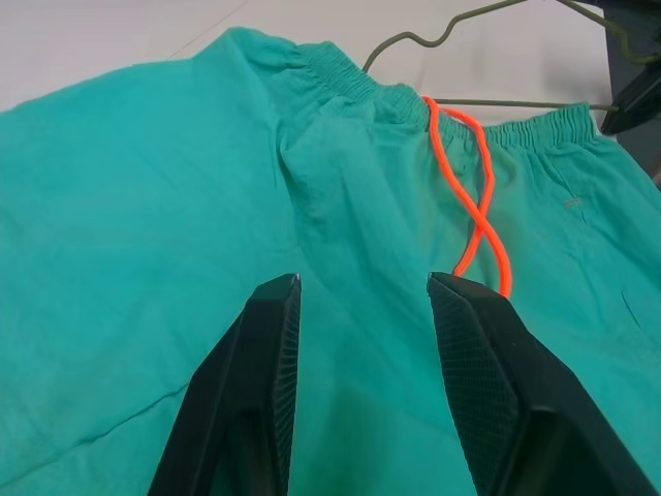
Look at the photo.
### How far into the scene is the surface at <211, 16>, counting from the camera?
15.7 inches

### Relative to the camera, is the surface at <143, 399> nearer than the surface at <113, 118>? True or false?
true

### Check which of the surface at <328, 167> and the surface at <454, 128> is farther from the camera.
the surface at <454, 128>

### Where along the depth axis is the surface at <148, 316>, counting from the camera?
7.0 inches

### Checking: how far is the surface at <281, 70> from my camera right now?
11.6 inches

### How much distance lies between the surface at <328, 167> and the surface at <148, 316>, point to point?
4.7 inches

